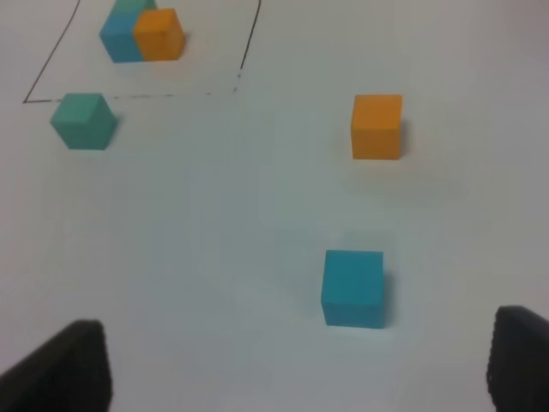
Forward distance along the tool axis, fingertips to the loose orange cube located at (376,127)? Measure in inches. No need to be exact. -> 13
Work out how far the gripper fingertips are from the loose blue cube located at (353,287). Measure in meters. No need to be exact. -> 0.24
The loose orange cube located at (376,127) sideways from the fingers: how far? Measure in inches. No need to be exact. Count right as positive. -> +3
